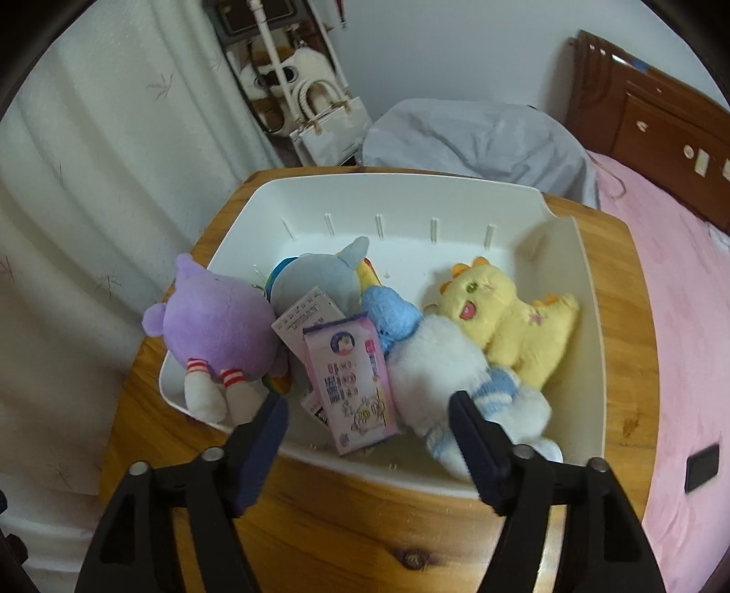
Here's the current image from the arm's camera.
[request] Say the depth of the grey cushion at (479, 137).
(A) 44.2 centimetres (B) 81.9 centimetres (C) 23.9 centimetres (D) 12.9 centimetres
[reply] A
[request] Say the depth of the white handbag at (331, 123).
(A) 49.2 centimetres (B) 70.3 centimetres
[reply] A
[request] Say the depth of the pink packet at (354, 388).
(A) 15.4 centimetres (B) 32.4 centimetres
[reply] A
[request] Say the depth of the yellow plush at (511, 324).
(A) 9.8 centimetres (B) 3.1 centimetres (C) 17.4 centimetres (D) 5.5 centimetres
[reply] C
[request] Say the depth of the white-and-blue plush at (438, 365).
(A) 15.1 centimetres (B) 22.0 centimetres
[reply] A
[request] Say the depth of the purple plush at (219, 329).
(A) 22.9 centimetres (B) 34.3 centimetres (C) 15.3 centimetres (D) 10.2 centimetres
[reply] C
[request] Okay, the point at (440, 132) versus the point at (232, 423): which one's closer to the camera?
(A) the point at (232, 423) (B) the point at (440, 132)
[reply] A
[request] Which is farther out, the point at (325, 366) or the point at (428, 275)?
(A) the point at (428, 275) (B) the point at (325, 366)
[reply] A
